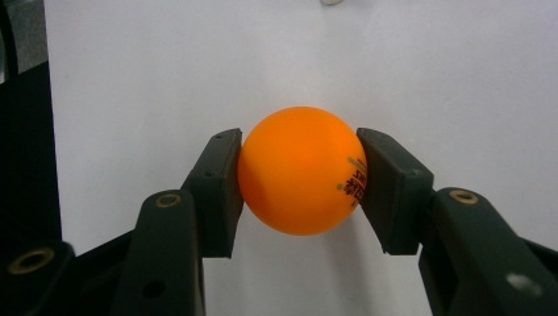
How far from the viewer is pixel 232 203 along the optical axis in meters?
0.084

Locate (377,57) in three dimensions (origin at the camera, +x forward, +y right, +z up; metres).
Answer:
(0.141, 0.049, 0.050)

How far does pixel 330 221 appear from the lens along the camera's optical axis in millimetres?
90

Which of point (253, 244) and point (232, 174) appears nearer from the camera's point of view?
point (232, 174)

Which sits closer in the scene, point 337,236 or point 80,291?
point 80,291

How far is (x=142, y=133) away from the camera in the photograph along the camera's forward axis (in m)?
0.150

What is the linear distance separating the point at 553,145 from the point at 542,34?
53mm

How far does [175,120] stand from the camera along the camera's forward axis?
0.488 ft

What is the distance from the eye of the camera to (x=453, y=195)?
2.85 inches

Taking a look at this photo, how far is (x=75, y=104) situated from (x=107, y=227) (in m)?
0.071

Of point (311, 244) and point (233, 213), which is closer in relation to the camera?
point (233, 213)

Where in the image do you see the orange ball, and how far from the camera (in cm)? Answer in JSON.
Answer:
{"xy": [302, 170], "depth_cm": 8.6}

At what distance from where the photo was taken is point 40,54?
38.02 inches

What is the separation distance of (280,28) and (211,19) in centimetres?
3.9

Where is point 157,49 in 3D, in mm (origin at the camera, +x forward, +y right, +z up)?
(157, -67, 60)

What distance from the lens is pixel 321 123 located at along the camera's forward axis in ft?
0.304

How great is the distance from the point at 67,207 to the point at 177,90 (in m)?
0.083

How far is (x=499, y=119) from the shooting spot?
0.425 ft
